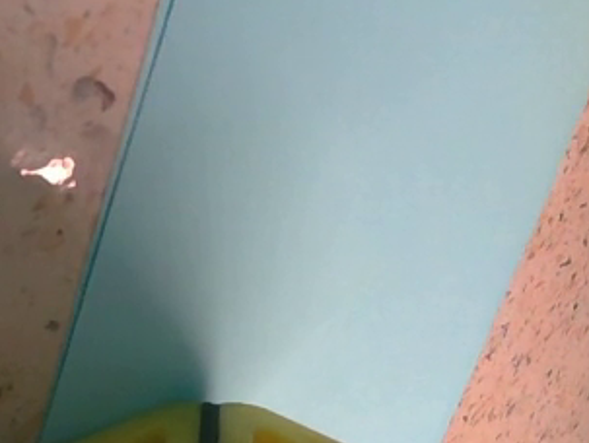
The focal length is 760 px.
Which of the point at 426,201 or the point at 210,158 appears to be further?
the point at 426,201

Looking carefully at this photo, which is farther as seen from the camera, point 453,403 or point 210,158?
point 453,403

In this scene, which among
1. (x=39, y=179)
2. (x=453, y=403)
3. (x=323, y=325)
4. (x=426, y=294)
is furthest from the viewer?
(x=453, y=403)

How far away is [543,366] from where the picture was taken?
0.19 m

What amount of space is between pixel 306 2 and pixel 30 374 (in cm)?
4.7

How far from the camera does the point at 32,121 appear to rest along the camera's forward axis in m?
0.06

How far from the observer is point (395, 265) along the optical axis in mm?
117

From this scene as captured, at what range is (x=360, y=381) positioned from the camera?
0.407 ft

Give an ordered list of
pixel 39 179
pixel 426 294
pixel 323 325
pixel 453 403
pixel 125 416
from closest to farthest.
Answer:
pixel 39 179 < pixel 125 416 < pixel 323 325 < pixel 426 294 < pixel 453 403

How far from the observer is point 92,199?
0.07m

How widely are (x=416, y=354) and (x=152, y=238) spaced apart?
7.2 centimetres

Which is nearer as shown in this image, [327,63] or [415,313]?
[327,63]

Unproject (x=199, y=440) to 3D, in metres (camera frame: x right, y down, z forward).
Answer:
(-0.010, 0.023, 0.080)

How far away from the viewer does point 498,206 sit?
0.14m

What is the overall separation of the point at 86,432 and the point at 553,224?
0.11 metres

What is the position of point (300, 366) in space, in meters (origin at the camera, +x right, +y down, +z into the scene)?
(0.001, 0.020, 0.108)

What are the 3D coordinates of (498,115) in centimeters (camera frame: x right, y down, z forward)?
(3.1, -1.7, 12.2)

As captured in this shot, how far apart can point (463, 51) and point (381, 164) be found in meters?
0.02

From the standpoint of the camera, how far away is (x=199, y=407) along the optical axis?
88 mm

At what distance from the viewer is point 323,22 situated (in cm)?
8.2

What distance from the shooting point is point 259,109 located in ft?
0.26

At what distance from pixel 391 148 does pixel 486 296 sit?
0.06 meters

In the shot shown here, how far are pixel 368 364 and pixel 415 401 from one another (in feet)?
0.08
